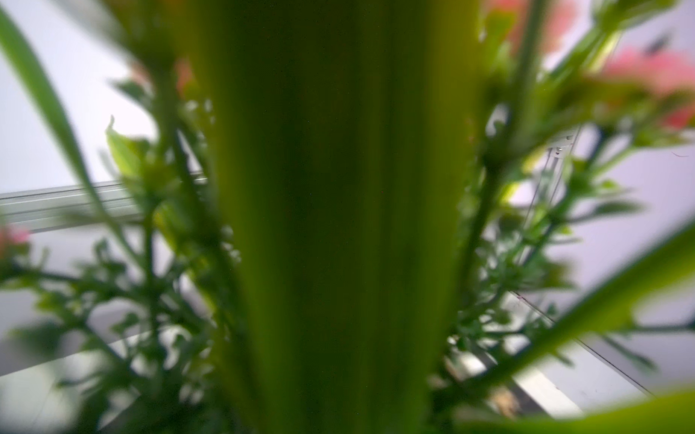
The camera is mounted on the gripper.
> Which is the closer of the two, pixel (271, 396) or pixel (37, 224)? Answer in JSON.
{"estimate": "pixel (271, 396)"}
> Which is the closer of the two, pixel (74, 79) or pixel (371, 412)? Answer in JSON.
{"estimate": "pixel (371, 412)"}
> Camera distance of pixel (400, 401), in centimetres? Answer in JSON.
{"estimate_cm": 6.2}
> Give me the depth of pixel (387, 419). Measure in centimetres. Answer in JSON.
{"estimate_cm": 6.3}
> What's the camera depth reading for pixel (79, 421), in centimetres? Answer in JSON.
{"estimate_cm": 6.7}
